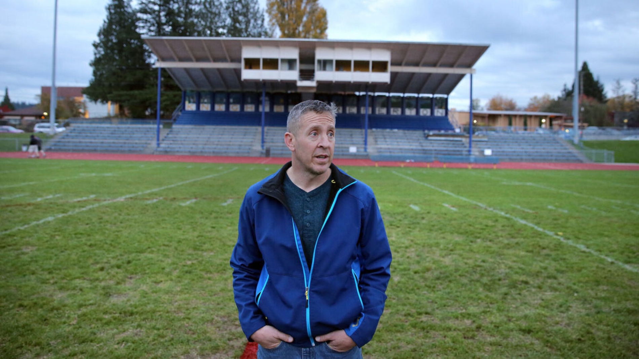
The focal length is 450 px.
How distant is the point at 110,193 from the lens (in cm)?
1297

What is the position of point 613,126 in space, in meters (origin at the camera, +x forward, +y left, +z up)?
(72.69, -47.80, 8.68)

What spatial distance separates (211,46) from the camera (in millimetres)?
37875

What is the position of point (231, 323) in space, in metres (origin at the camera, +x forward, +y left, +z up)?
(4.36, 0.86, -1.41)

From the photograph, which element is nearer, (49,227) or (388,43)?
(49,227)

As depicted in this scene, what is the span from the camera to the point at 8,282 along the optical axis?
17.0ft

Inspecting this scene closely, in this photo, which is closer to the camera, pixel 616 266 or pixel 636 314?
pixel 636 314

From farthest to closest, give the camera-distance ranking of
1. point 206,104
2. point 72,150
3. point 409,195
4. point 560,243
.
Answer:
point 206,104 > point 72,150 > point 409,195 > point 560,243

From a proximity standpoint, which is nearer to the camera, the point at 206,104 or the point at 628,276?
the point at 628,276

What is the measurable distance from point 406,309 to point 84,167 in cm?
2186

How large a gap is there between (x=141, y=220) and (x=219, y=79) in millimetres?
36892

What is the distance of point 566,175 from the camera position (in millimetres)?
23547

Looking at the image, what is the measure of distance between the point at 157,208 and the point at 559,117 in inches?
3079

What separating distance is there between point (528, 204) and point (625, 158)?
3549 centimetres

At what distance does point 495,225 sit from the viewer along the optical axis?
9.40 metres

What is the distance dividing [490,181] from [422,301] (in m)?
15.8

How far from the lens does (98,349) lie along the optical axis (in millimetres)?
3717

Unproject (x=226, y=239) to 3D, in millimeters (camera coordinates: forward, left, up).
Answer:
(7738, 1607, -1046)

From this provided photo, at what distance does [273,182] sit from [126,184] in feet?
47.6

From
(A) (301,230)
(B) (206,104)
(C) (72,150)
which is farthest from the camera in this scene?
(B) (206,104)

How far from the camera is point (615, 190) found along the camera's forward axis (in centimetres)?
1630

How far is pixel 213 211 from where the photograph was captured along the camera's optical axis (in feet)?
34.6

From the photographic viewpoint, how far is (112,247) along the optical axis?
23.0 feet
